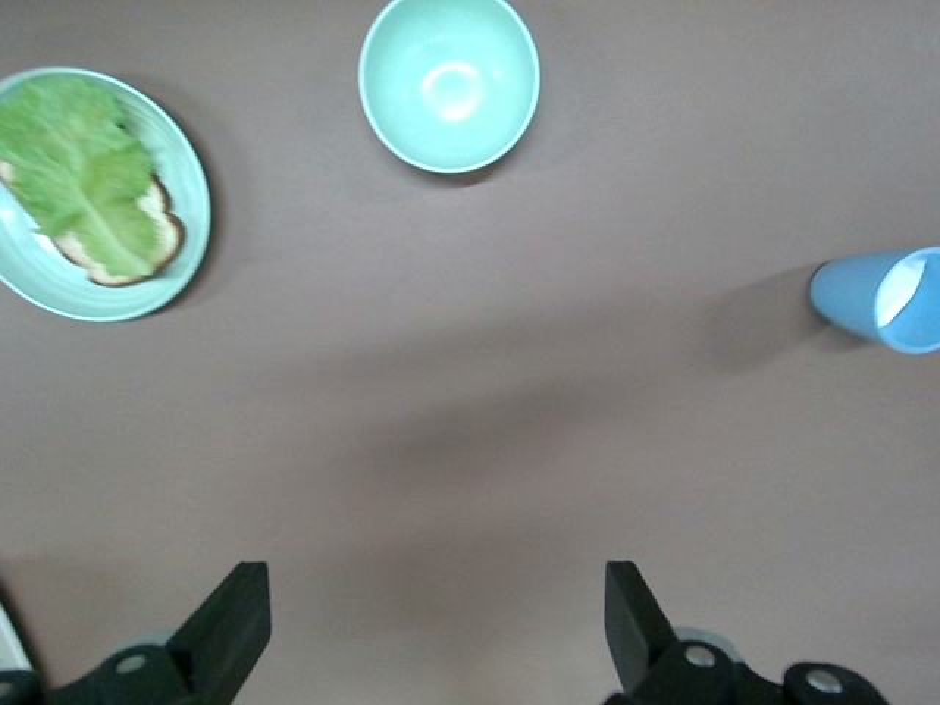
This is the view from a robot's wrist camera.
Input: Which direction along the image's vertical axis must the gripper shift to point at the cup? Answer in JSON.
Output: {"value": "up"}
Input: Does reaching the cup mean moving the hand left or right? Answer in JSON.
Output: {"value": "right"}
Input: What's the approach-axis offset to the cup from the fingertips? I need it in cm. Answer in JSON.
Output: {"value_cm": 27.5}
